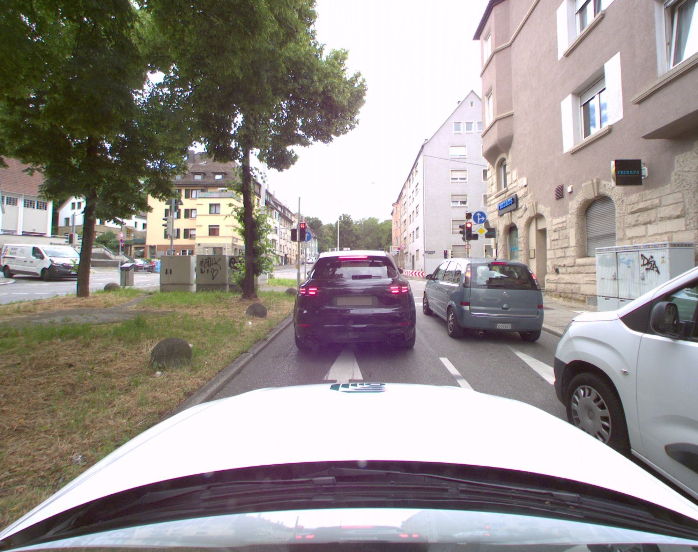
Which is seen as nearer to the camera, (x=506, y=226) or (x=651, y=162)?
(x=651, y=162)

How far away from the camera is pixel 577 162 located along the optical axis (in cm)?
1030

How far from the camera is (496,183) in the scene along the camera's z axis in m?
16.5

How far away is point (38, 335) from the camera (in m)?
5.12

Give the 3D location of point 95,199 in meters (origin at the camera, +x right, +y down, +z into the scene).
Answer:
(-7.36, -2.20, 9.80)

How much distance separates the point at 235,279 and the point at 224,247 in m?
39.3

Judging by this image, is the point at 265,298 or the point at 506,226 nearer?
the point at 265,298

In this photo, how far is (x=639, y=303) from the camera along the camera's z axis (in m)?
2.17

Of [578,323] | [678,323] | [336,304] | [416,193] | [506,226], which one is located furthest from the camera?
[416,193]

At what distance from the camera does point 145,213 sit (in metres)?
9.66

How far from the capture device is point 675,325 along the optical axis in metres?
2.09

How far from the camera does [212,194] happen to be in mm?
47149

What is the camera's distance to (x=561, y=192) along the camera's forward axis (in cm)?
1115

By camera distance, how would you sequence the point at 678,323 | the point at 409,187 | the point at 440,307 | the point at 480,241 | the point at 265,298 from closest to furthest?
the point at 678,323 < the point at 440,307 < the point at 265,298 < the point at 480,241 < the point at 409,187

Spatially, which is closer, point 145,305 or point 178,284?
point 145,305

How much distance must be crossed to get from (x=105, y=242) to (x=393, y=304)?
66.0 meters

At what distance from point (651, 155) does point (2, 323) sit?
13040mm

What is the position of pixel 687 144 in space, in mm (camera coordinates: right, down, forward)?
(7000, -2680, 6735)

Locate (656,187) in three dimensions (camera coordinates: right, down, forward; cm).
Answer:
(704, -201, 752)

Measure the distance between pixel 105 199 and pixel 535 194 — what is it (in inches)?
566

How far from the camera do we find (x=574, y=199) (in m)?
10.5

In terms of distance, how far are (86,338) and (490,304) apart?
649 centimetres

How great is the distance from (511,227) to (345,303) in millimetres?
13645
